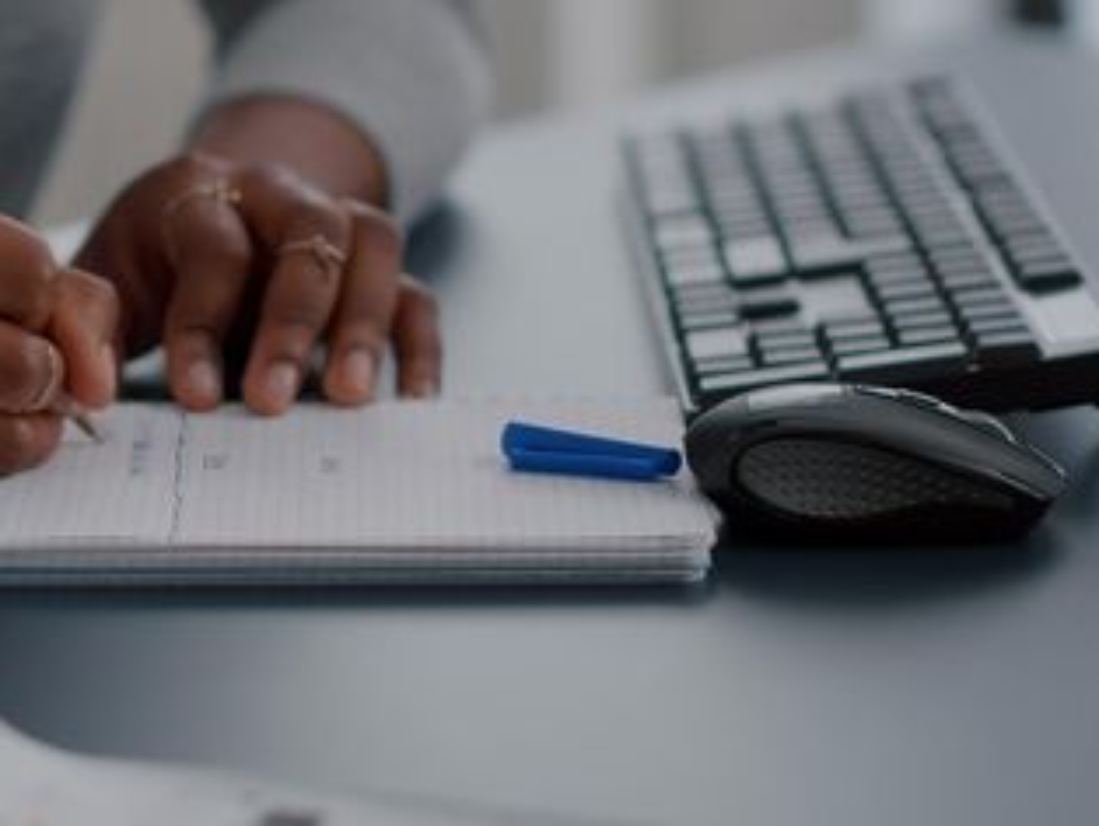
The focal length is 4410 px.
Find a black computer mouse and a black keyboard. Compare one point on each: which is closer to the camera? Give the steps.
Black computer mouse: pixel (866, 467), depth: about 109.4 cm
Black keyboard: pixel (866, 257), depth: about 129.7 cm
Comparison: 109.4 < 129.7
Closer to the camera: black computer mouse
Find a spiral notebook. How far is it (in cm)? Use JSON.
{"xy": [306, 505], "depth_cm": 111.4}
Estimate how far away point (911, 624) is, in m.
1.054
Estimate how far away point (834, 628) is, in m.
1.053
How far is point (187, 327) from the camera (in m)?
1.236
